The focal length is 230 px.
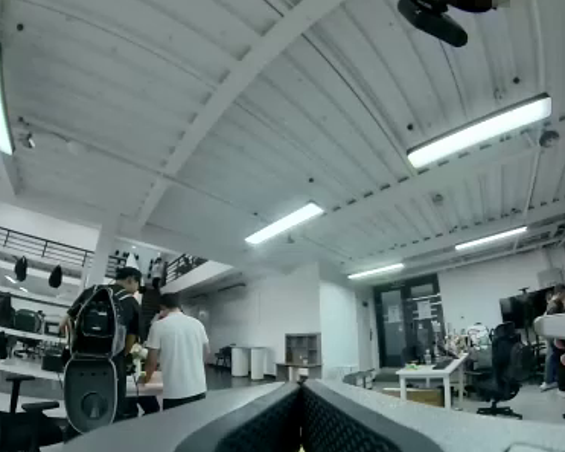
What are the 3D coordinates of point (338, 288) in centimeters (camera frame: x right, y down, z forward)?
(130.7, 143.8, 509.7)

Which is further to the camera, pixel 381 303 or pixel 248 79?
pixel 381 303

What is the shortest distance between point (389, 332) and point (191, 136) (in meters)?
5.772

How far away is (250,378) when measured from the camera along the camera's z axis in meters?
4.724

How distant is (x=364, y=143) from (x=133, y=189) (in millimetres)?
2862

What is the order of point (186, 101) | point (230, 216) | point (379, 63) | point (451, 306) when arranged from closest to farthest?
point (379, 63)
point (186, 101)
point (230, 216)
point (451, 306)

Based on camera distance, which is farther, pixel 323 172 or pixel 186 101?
pixel 323 172

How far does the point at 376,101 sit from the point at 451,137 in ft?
2.207

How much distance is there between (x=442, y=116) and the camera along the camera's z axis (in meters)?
1.782

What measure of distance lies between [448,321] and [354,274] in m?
2.585

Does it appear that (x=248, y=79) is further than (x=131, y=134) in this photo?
No

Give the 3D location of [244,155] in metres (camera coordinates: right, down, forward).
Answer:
(-0.399, -0.738, 2.419)

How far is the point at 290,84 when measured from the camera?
171.4 centimetres

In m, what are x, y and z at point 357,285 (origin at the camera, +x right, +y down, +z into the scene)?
(1.941, 1.521, 5.644)

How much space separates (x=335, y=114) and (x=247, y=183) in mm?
1317

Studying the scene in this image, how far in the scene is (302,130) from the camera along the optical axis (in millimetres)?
2110

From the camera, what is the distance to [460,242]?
3.446 metres

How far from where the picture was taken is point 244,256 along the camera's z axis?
15.540 feet

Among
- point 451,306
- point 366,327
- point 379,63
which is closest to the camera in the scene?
point 379,63

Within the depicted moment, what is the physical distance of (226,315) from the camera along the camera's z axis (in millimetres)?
6150

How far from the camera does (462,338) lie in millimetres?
3199

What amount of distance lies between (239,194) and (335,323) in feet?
11.273

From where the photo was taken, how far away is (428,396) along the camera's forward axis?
6.161ft
